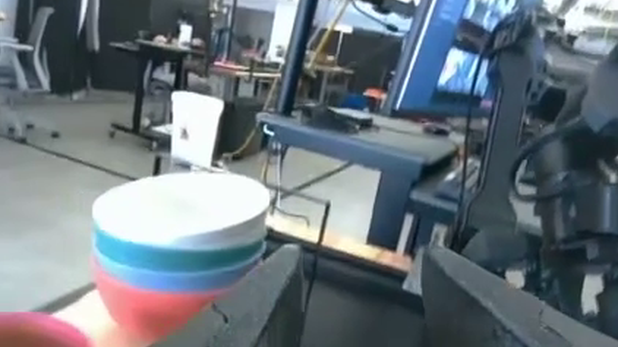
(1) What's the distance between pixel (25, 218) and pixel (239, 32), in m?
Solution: 2.934 m
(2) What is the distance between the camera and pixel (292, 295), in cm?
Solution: 8.6 cm
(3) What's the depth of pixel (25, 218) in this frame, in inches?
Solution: 95.8 in
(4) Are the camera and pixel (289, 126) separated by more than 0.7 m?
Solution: Yes
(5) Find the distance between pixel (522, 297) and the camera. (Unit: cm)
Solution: 7.6 cm
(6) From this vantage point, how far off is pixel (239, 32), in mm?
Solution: 4754 mm
